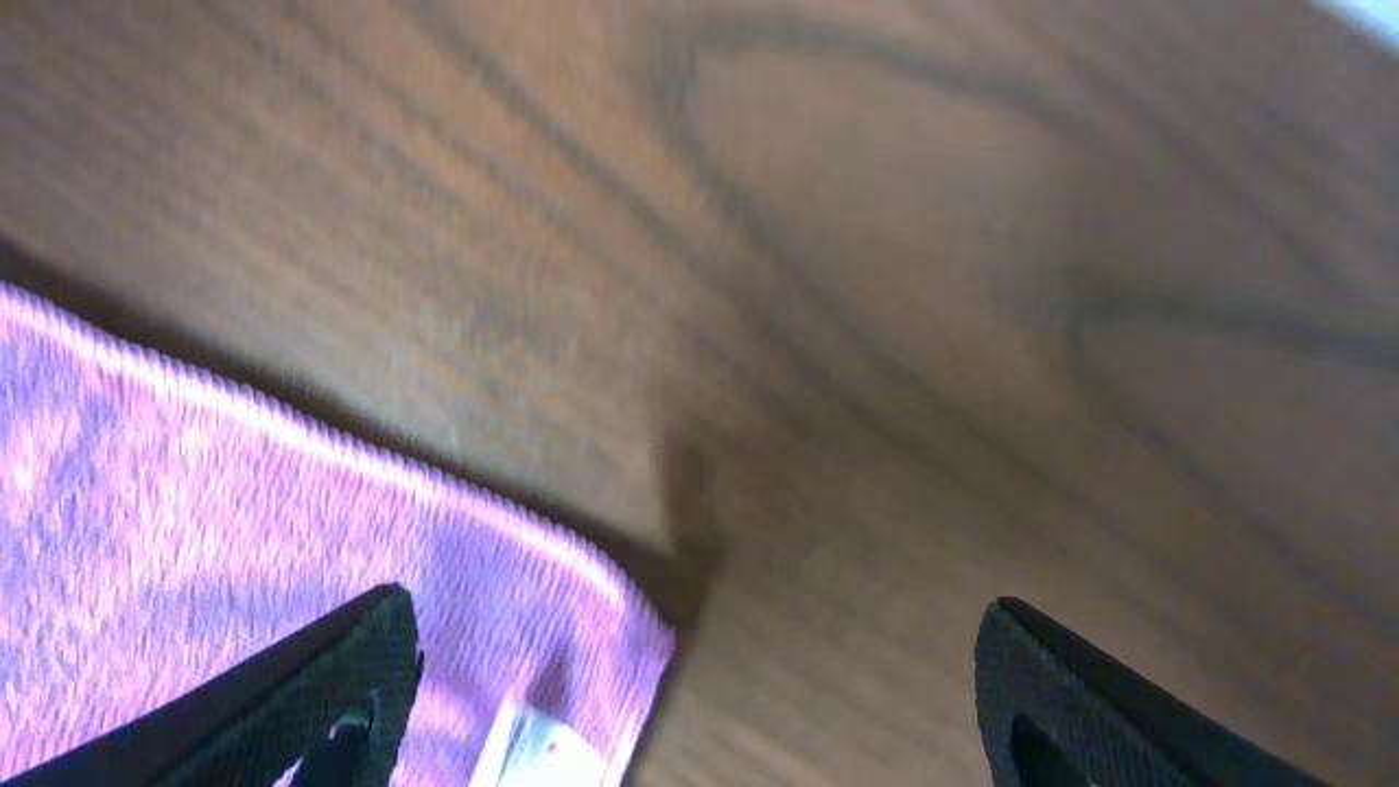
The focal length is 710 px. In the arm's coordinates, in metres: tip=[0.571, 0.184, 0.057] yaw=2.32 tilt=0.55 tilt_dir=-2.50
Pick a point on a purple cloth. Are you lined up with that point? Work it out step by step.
Purple cloth: at (206, 517)
Spot straight below the gripper: (675, 580)
Offset right in the picture ≈ -0.100 m
Offset up in the picture ≈ 0.014 m
Picture right, in the arm's axes = (cos(yaw), sin(yaw)) = (cos(2.32), sin(2.32)) = (-0.681, 0.732)
Picture up, in the arm's axes = (-sin(yaw), cos(yaw)) = (-0.732, -0.681)
Move = offset right · picture right + offset up · picture up = -0.100 · (-0.681, 0.732) + 0.014 · (-0.732, -0.681) = (0.058, -0.083) m
New position = tip + move = (0.571, 0.184) + (0.058, -0.083) = (0.629, 0.101) m
Distance to move = √(0.058² + (-0.083)²) = 0.101 m
Lined up (within 0.02 m)? 0.101 ≥ 0.02, so no
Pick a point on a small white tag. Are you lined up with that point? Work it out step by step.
Small white tag: at (536, 755)
Spot straight below the gripper: (675, 580)
Offset right in the picture ≈ -0.030 m
Offset up in the picture ≈ -0.036 m
Picture right, in the arm's axes = (cos(yaw), sin(yaw)) = (cos(2.32), sin(2.32)) = (-0.681, 0.732)
Picture up, in the arm's axes = (-sin(yaw), cos(yaw)) = (-0.732, -0.681)
Move = offset right · picture right + offset up · picture up = -0.030 · (-0.681, 0.732) + (-0.036) · (-0.732, -0.681) = (0.047, 0.003) m
New position = tip + move = (0.571, 0.184) + (0.047, 0.003) = (0.618, 0.187) m
Distance to move = √(0.047² + 0.003²) = 0.047 m
Lined up (within 0.02 m)? 0.047 ≥ 0.02, so no
